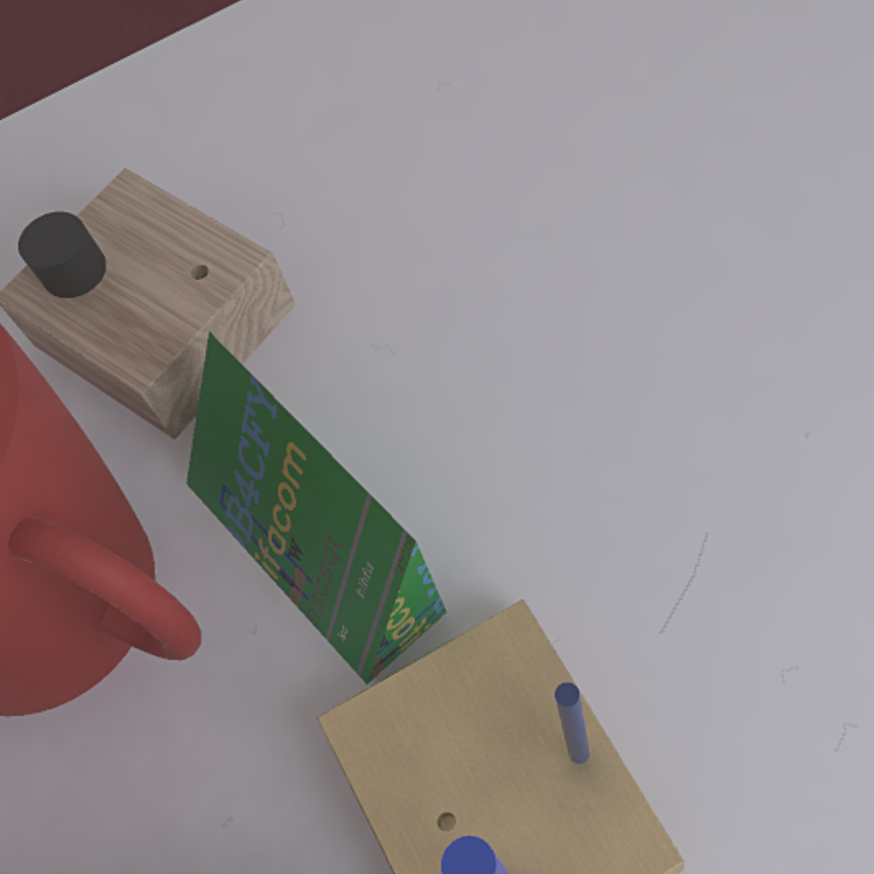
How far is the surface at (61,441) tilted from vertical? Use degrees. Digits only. 2
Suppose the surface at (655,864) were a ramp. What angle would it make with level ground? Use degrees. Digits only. 1
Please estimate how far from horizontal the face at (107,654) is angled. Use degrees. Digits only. 83
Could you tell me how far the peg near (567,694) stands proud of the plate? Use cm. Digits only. 6
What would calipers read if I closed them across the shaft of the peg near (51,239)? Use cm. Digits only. 2
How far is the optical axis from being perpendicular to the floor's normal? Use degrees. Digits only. 61
